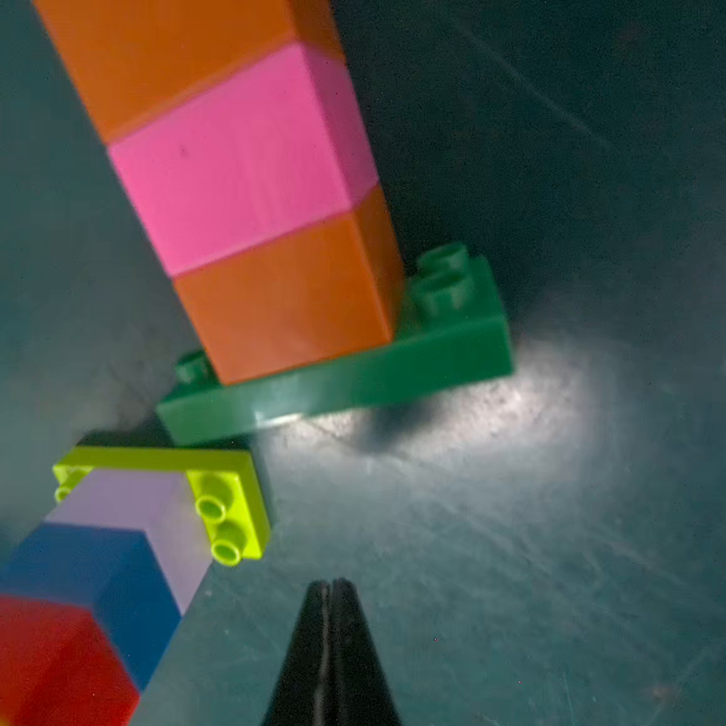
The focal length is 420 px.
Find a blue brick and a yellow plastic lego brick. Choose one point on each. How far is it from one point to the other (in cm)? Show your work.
Blue brick: at (74, 565), depth ≈ 9.6 cm
Yellow plastic lego brick: at (229, 503), depth ≈ 12.1 cm
Offset across the image ≈ 3.1 cm
Depth offset = 12.1 − 9.6 = 2.5 cm
Distance = √(offset across the image² + depth offset²) = √(3.1² + 2.5²) = 4.0 cm
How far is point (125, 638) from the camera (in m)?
0.095
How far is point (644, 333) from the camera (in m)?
0.088
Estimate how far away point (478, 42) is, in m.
0.073
